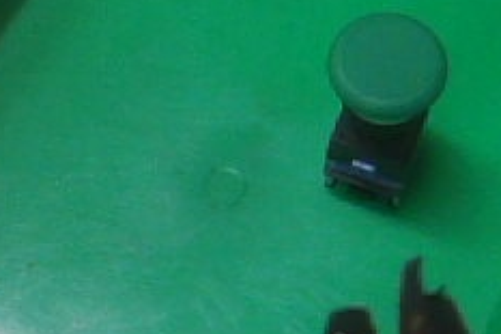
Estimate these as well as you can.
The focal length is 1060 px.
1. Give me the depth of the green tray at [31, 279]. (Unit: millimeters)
about 363 mm
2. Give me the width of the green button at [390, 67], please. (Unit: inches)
about 1.4 in
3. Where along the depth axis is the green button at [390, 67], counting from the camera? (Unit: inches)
about 13.0 in
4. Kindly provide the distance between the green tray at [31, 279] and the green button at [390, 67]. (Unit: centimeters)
about 14.5 cm
